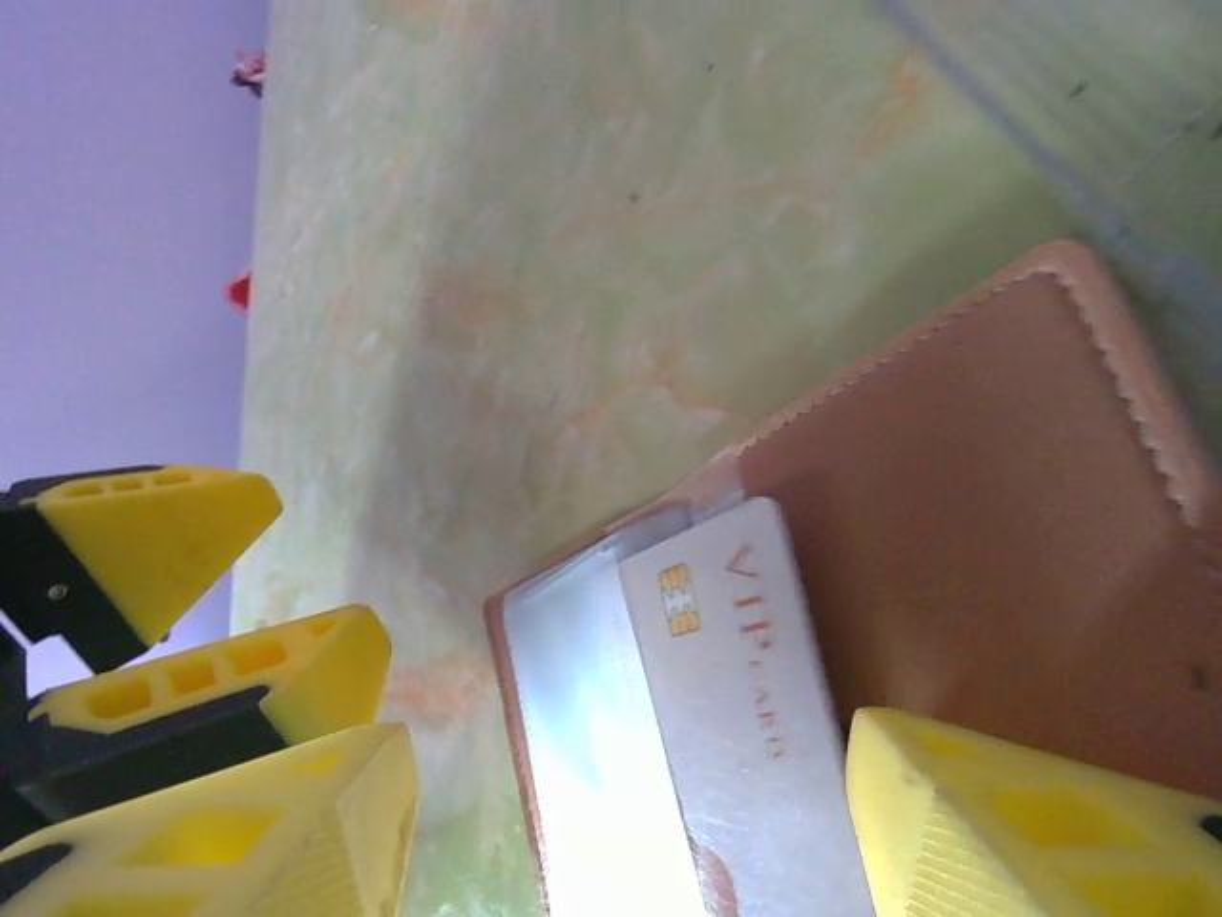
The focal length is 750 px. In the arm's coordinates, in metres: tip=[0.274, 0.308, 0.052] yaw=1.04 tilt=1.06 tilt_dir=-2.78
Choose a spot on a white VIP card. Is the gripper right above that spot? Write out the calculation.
White VIP card: at (753, 744)
Going straight down, the gripper lands at: (791, 719)
Gap right in the image ~ -0.009 m
Gap up in the image ~ -0.005 m
Image right, in the arm's axes = (cos(yaw), sin(yaw)) = (cos(1.04), sin(1.04)) = (0.506, 0.862)
Image up, in the arm's axes = (-sin(yaw), cos(yaw)) = (-0.862, 0.506)
Move = gap right * image right + gap up * image up = -0.009 * (0.506, 0.862) + (-0.005) * (-0.862, 0.506) = (0.000, -0.010) m
Target = tip + move = (0.274, 0.308) + (0.000, -0.010) = (0.274, 0.298) m
Distance to move = sqrt(0.000**2 + (-0.010)**2) = 0.010 m
Lined up (within 0.02 m)? 0.010 < 0.02, so yes
